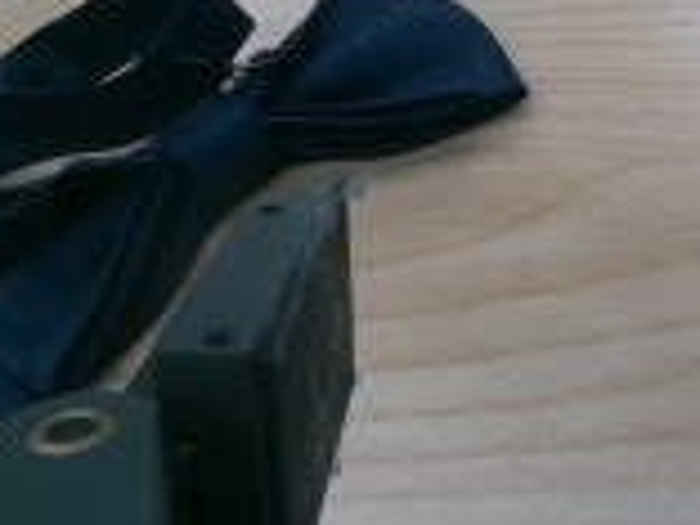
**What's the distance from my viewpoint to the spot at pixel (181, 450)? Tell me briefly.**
Depth: 0.077 m.

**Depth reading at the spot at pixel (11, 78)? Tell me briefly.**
Maybe 0.214 m.

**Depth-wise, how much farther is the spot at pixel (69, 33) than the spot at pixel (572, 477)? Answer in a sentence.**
The spot at pixel (69, 33) is farther by 0.077 m.

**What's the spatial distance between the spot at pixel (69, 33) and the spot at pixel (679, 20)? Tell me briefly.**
approx 0.129 m

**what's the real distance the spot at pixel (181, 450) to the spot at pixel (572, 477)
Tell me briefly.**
roughly 0.079 m

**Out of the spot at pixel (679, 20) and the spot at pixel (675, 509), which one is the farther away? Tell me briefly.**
Looks like the spot at pixel (679, 20).

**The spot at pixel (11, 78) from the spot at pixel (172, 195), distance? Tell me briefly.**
Around 0.057 m, point to point.

